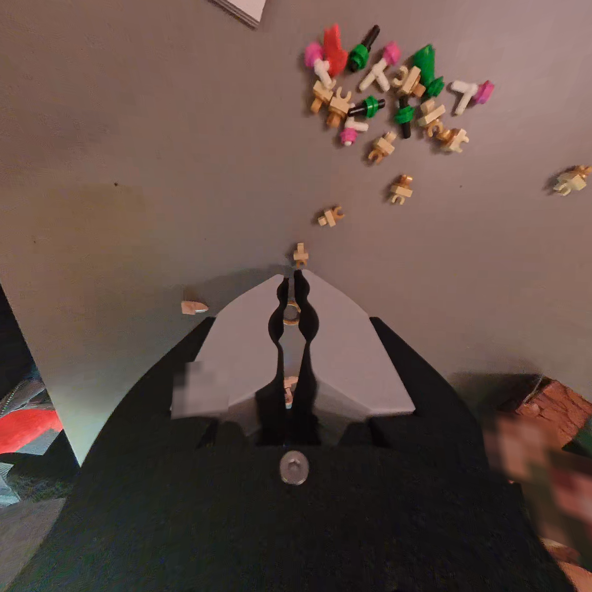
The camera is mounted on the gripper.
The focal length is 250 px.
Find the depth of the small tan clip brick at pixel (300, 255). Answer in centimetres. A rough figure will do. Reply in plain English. Relative to the camera, the small tan clip brick at pixel (300, 255) sits at a depth of 14 centimetres.
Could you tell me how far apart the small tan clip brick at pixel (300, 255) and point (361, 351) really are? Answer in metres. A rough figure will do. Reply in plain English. The direct distance between the small tan clip brick at pixel (300, 255) and point (361, 351) works out to 0.07 metres.
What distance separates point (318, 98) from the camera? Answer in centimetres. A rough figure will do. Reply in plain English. From the lens, point (318, 98) is about 10 centimetres away.
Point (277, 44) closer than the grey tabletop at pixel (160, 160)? Yes.
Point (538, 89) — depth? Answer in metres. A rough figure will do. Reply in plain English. Seen from the camera, point (538, 89) lies at a depth of 0.11 metres.
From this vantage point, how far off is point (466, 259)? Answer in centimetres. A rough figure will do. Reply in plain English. In this image, the depth of point (466, 259) is roughly 14 centimetres.
